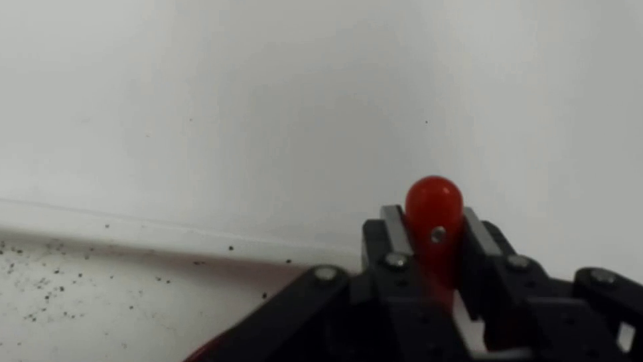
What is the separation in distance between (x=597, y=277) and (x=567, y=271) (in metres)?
0.153

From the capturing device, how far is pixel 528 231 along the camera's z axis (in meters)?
0.258

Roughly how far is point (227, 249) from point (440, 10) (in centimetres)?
17.5

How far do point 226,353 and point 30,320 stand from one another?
165 mm

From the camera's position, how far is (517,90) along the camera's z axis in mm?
269

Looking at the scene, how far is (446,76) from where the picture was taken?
0.265 m

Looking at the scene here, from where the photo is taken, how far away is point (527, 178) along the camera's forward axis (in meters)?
0.262

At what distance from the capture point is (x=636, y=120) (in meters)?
0.277

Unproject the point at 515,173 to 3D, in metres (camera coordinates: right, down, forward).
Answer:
(0.105, -0.004, 0.262)

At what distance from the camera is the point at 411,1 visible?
0.883 ft

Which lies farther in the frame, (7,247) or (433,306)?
(7,247)

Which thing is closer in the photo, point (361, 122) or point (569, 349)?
point (569, 349)

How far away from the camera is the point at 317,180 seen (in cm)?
24.8

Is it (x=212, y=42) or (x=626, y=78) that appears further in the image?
(x=626, y=78)

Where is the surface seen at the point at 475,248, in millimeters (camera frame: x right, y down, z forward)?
(46, 20, 145)

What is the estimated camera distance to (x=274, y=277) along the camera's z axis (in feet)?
0.762

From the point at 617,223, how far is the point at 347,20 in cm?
18.6

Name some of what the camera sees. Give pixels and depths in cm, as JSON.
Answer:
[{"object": "red spoon", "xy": [434, 202], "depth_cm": 15.3}]
